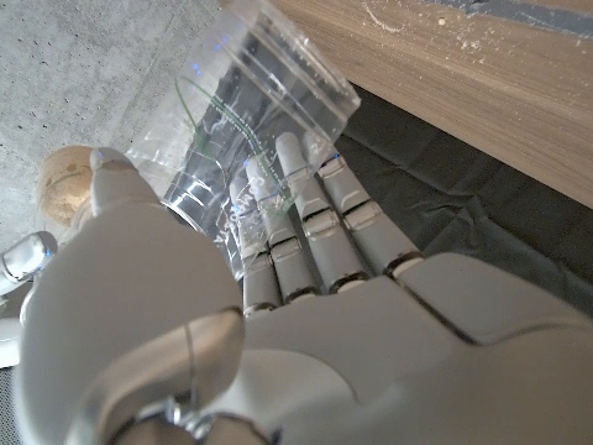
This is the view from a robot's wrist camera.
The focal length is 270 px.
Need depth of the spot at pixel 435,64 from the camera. 36.3 centimeters
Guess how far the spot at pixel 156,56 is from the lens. 78.8 centimeters
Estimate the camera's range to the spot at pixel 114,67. 73.2 centimeters
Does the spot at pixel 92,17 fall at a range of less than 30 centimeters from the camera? No
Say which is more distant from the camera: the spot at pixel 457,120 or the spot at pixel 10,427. The spot at pixel 10,427
